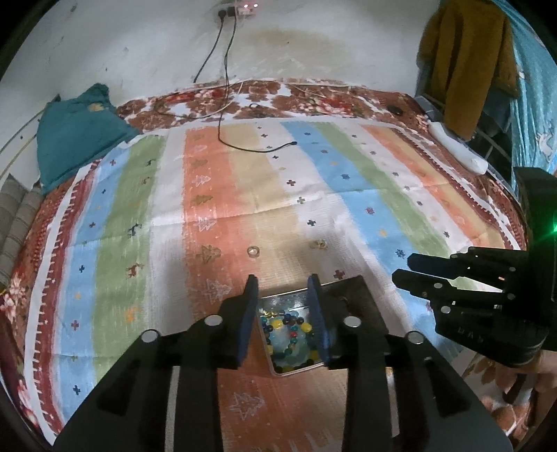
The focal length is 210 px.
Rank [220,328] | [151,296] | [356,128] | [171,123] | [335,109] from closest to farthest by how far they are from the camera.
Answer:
[220,328]
[151,296]
[171,123]
[356,128]
[335,109]

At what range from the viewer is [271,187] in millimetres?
443

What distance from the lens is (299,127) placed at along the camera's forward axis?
2.145 feet

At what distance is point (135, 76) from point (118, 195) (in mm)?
712

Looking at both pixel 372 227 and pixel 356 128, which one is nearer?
pixel 372 227

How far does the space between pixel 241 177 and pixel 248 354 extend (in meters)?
0.353

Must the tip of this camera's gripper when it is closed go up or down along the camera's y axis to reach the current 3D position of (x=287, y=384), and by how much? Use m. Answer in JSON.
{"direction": "down", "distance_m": 0.155}

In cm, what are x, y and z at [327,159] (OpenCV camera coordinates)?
(12.1, -18.6, 53.9)

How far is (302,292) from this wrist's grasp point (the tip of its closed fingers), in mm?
126

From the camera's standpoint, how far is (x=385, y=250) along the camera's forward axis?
0.364 m

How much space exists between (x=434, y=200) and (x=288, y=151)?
0.439m

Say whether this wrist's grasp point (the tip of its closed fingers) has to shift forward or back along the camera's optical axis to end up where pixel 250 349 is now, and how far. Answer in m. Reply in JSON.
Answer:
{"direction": "forward", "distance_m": 0.108}

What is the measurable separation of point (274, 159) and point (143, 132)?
500 mm

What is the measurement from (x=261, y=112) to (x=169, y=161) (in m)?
0.407

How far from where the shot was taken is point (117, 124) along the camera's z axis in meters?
0.522

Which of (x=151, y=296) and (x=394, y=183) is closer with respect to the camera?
(x=151, y=296)

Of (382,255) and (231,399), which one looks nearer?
(231,399)

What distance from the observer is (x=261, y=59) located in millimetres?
755

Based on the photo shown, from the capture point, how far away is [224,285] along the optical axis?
291mm

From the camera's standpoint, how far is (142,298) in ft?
0.845

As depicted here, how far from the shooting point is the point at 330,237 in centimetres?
37.4

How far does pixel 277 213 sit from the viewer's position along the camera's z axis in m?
0.399

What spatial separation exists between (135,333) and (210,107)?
76.9 cm

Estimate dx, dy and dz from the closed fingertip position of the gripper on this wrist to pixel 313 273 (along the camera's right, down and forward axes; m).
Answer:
(0.050, 0.034, 0.197)

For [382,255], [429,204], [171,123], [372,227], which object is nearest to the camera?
[382,255]

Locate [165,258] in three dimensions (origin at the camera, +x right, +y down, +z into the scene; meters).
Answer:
(-0.187, 0.047, 0.306)

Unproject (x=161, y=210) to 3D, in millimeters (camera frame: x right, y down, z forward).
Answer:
(-234, -36, 367)
